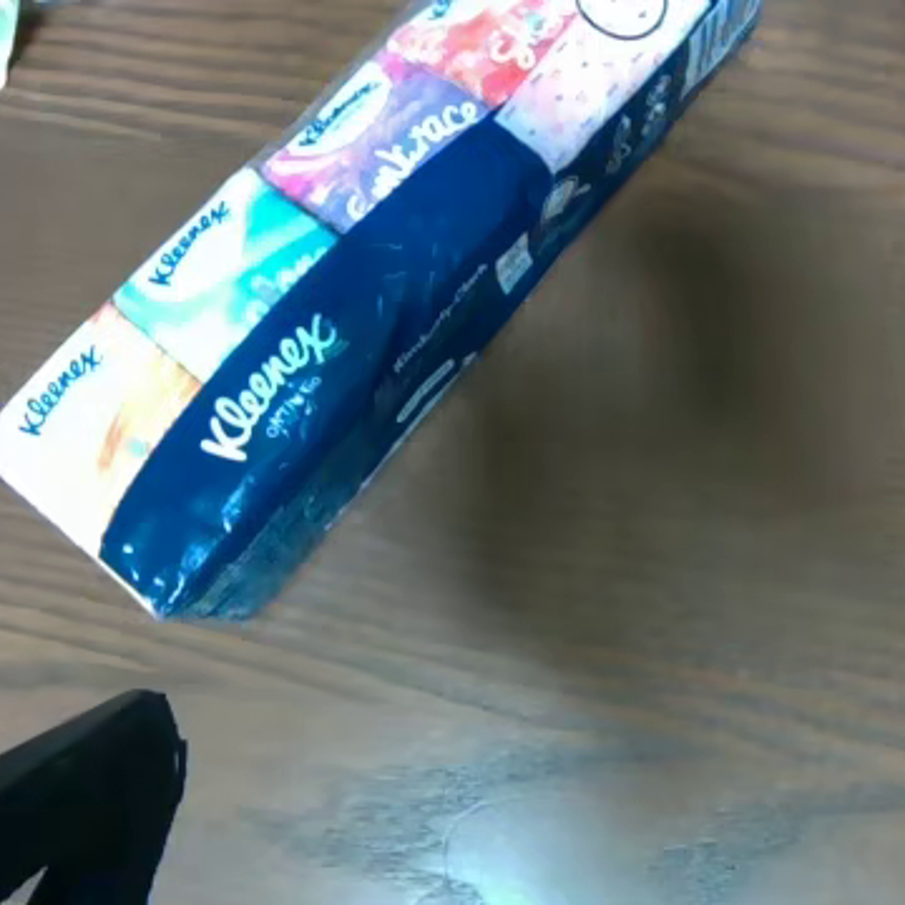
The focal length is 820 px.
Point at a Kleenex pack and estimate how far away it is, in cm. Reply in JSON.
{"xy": [363, 328], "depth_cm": 21.7}
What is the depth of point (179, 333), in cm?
21.7
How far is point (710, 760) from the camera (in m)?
0.242
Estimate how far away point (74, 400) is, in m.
0.216
